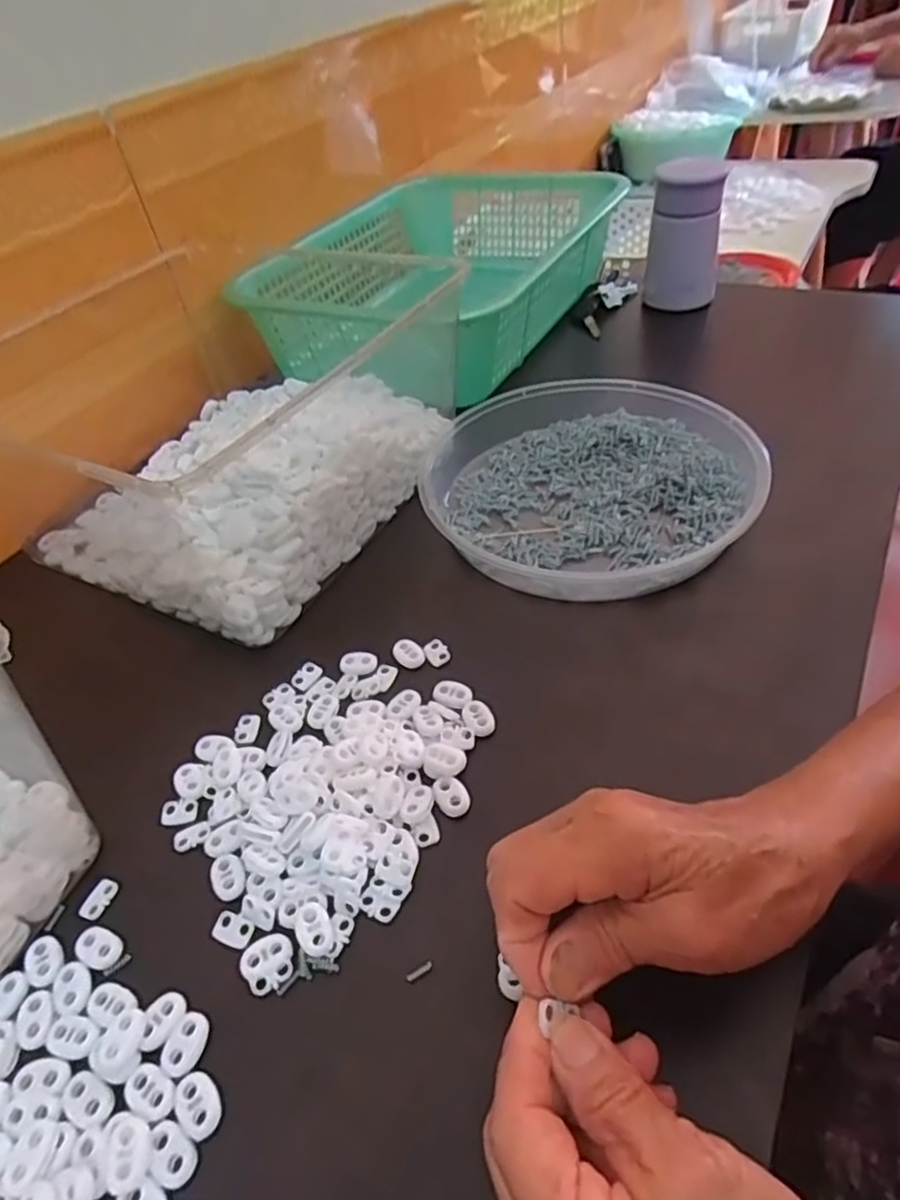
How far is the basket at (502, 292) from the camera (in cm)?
70.5
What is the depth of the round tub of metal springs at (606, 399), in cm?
49.5
